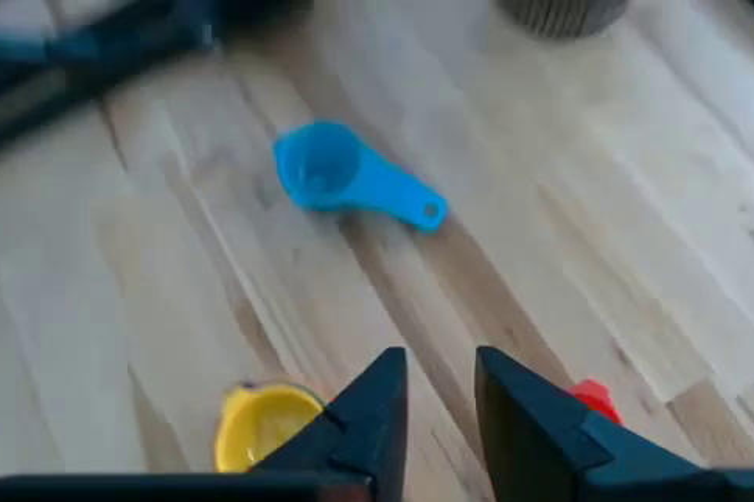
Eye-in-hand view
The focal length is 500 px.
Prompt: does the tool need to go right to center on the small teal plastic scoop located at (335, 173)
Return a boolean.
Response: false

Prompt: How far must the jaws travel forward to reach the level of the small teal plastic scoop located at (335, 173)? Use m.
Response: 0.315

